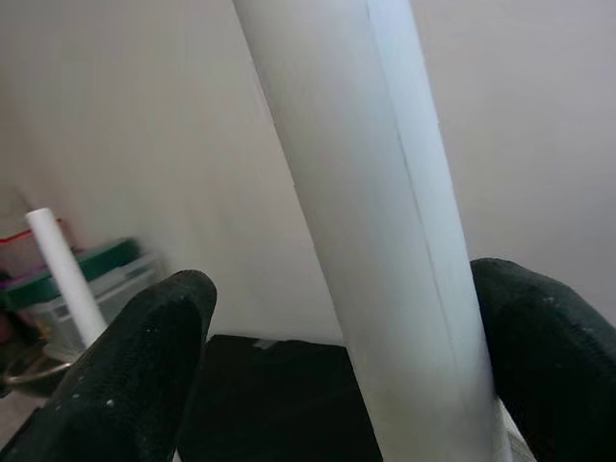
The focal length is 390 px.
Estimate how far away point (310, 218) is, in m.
0.072
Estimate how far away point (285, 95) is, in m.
0.065
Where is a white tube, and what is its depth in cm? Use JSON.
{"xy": [353, 115], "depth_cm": 6.1}
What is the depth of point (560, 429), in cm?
6.4
